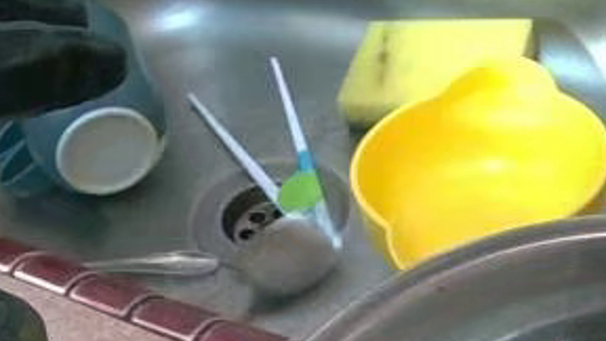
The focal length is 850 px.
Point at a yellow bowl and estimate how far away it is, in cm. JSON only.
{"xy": [489, 156], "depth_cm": 37.1}
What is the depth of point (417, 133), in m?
0.379
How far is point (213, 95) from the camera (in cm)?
50.8
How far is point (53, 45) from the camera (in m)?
0.242
